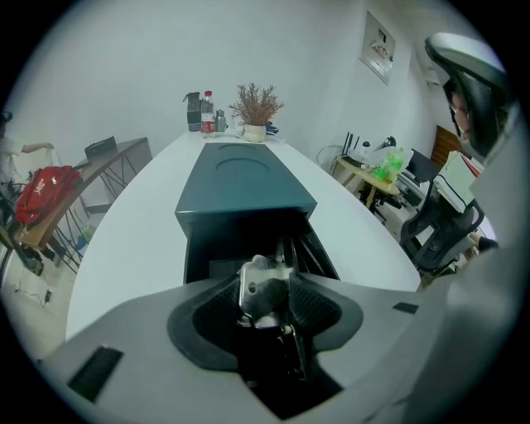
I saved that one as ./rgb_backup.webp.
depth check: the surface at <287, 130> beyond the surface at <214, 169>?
yes
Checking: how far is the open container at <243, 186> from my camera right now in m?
0.15 metres
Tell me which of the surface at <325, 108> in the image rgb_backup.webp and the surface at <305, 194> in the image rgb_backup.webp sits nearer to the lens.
the surface at <305, 194> in the image rgb_backup.webp
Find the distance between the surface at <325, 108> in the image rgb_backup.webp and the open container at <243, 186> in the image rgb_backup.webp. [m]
1.35 metres
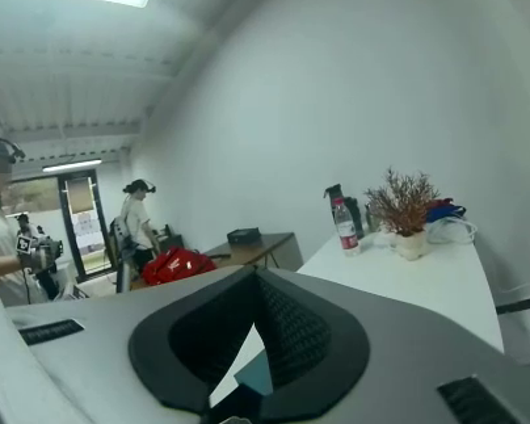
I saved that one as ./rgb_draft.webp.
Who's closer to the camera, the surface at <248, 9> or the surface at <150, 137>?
the surface at <248, 9>
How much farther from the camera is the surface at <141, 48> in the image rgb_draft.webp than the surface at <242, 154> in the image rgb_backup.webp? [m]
1.42 metres
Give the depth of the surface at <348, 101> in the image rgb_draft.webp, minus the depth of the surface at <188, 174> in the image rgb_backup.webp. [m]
0.77 metres
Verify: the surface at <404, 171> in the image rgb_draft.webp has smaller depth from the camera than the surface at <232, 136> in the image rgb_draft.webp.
yes
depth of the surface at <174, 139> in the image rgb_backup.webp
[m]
0.87 metres
